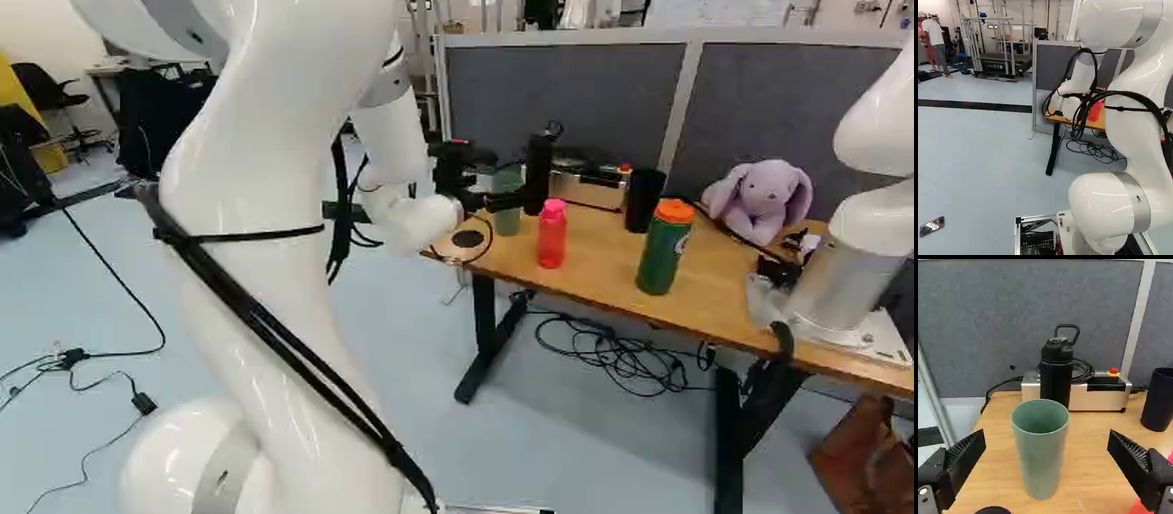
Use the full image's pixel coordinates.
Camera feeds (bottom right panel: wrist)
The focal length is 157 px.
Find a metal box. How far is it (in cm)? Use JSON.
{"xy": [1104, 395], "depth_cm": 49.5}
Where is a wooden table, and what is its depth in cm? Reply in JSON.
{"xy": [1087, 477], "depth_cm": 32.5}
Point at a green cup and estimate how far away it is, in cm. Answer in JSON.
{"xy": [1041, 459], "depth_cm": 22.6}
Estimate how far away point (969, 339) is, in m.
0.60
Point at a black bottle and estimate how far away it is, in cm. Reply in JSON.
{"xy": [1056, 376], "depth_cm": 33.1}
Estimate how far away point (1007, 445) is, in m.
0.40
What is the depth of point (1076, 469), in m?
0.34
